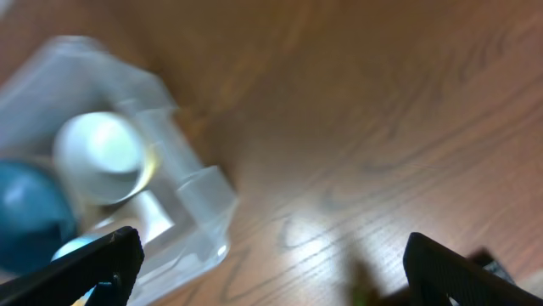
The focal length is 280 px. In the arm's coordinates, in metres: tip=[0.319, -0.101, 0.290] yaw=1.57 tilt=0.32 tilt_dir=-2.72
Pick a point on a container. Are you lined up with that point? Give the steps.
Container: pixel (72, 82)
Going straight down, the gripper lands at: (299, 147)
Offset right in the image ≈ -0.256 m
Offset up in the image ≈ 0.083 m
Image right, in the arm's axes = (cos(yaw), sin(yaw)) = (cos(1.57), sin(1.57)) = (0.001, 1.000)
Image up, in the arm's axes = (-sin(yaw), cos(yaw)) = (-1.000, 0.001)
Move = offset right × image right + offset up × image up = -0.256 × (0.001, 1.000) + 0.083 × (-1.000, 0.001) = (-0.083, -0.256) m
Goal = tip + move = (0.319, -0.101) + (-0.083, -0.256) = (0.236, -0.357) m
Length of the move = √((-0.083)² + (-0.256)²) = 0.269 m
Lined up (within 0.02 m)? 0.269 ≥ 0.02, so no
